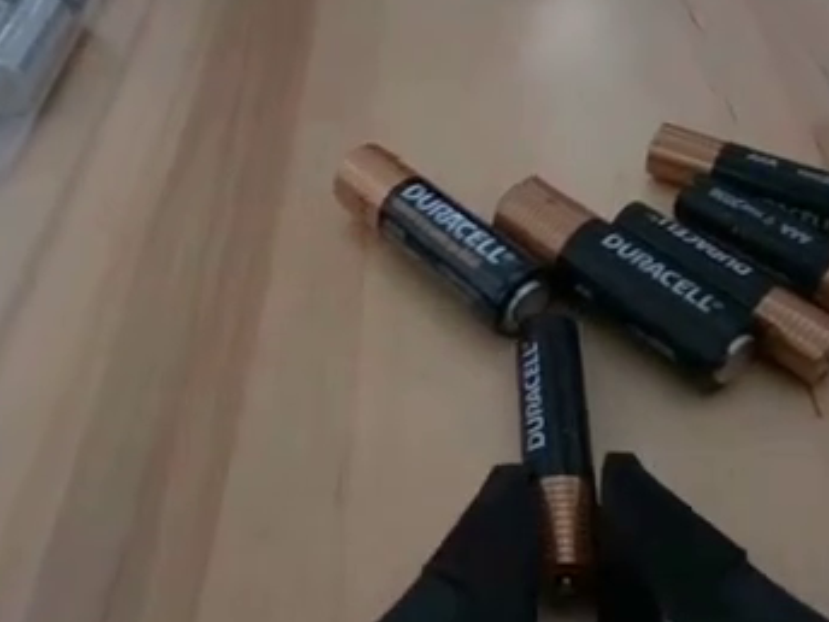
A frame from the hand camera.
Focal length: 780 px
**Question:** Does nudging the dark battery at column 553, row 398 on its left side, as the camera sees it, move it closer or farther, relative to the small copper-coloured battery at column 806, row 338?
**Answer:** closer

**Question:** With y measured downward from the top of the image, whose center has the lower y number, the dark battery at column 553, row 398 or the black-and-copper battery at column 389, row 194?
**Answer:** the black-and-copper battery

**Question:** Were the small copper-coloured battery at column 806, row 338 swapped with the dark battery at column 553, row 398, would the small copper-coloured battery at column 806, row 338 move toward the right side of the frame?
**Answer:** no

